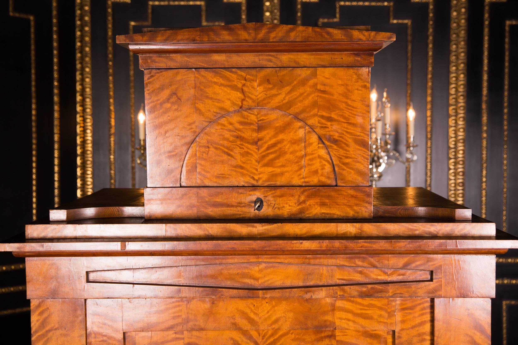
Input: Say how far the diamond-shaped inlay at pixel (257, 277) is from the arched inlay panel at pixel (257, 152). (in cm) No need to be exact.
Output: 26 cm
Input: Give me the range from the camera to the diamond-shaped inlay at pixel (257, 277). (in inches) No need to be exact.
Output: 50 in
